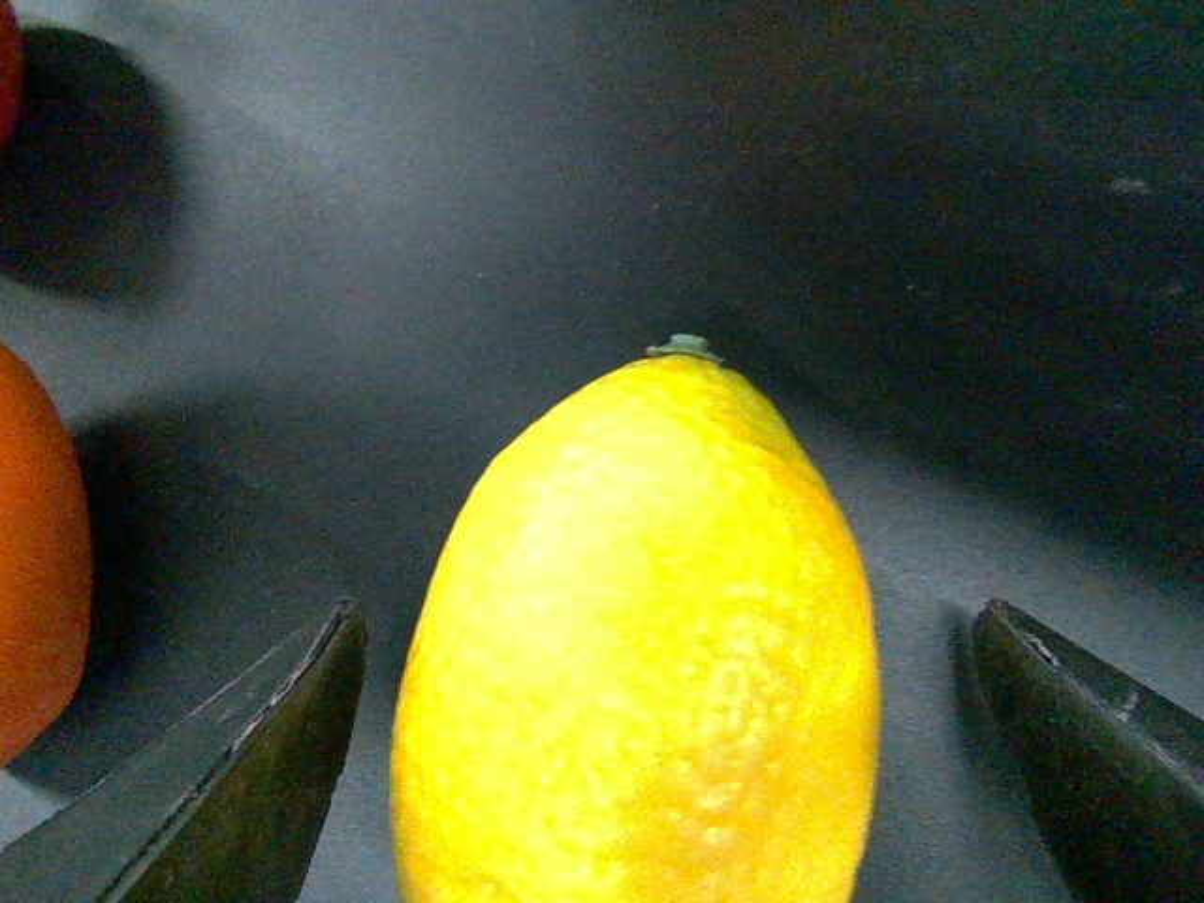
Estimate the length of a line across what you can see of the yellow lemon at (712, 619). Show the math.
Actual size ≈ 5.0 cm
Opposite edges: (418, 619), (873, 619)
Size in the image = 873 - 418 = 455 px
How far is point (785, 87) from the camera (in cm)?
12.8
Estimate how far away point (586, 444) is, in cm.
7.8
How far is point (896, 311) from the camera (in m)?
0.118
